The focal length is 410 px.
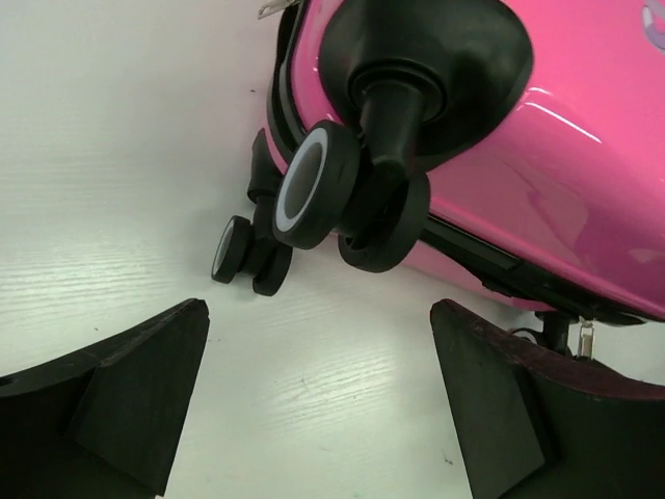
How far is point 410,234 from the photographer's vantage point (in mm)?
173

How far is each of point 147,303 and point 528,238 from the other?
0.282 metres

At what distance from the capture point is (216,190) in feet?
1.135

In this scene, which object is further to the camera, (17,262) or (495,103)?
(17,262)

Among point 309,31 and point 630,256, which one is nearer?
point 309,31

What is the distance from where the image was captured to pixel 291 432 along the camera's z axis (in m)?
0.353

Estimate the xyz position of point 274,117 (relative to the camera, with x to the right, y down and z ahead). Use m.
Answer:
(-0.037, -0.083, 0.244)

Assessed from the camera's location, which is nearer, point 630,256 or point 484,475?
point 484,475

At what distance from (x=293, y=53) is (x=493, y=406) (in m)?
0.194

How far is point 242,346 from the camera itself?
34.3 centimetres

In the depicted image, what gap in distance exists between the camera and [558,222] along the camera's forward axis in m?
0.238

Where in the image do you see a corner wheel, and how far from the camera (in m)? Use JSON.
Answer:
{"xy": [312, 187], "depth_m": 0.163}

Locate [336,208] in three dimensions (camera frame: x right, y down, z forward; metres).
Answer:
(0.000, -0.018, 0.160)

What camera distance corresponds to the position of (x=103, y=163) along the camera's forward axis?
31.2 cm

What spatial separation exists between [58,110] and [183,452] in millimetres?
278

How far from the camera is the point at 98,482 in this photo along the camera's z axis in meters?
0.081

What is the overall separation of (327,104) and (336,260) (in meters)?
0.200

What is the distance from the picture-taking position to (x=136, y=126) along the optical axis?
32.5 cm
